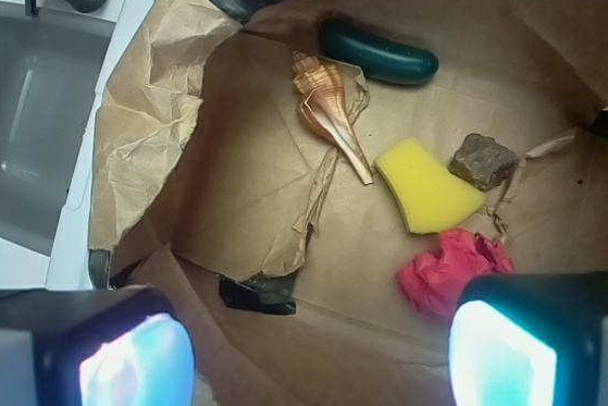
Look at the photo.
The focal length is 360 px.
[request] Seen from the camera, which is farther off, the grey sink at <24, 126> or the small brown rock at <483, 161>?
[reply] the grey sink
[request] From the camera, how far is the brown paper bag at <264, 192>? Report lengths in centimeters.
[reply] 22.7 cm
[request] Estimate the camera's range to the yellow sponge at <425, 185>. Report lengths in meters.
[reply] 0.189 m
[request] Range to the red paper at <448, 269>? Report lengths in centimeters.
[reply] 16.9 cm
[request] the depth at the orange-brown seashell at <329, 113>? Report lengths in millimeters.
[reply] 206 mm
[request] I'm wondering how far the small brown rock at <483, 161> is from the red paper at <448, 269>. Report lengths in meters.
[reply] 0.061 m
